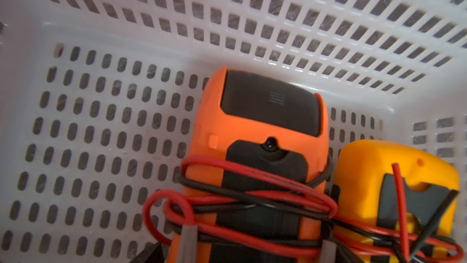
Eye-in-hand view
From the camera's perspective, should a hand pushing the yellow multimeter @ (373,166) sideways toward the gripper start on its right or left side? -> right
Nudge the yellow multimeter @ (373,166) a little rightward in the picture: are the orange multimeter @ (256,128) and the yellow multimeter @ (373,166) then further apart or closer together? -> further apart
